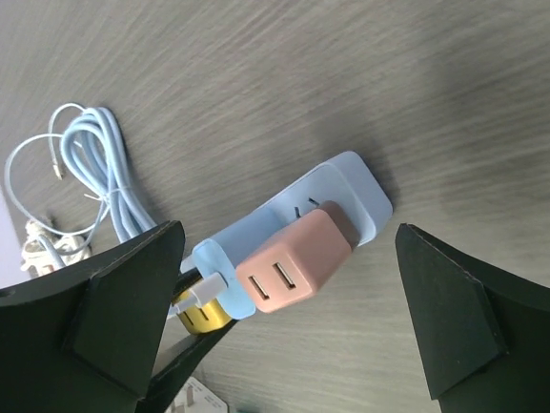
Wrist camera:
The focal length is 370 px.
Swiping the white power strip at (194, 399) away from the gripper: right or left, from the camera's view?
left
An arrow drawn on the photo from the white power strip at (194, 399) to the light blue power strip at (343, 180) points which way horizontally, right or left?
right
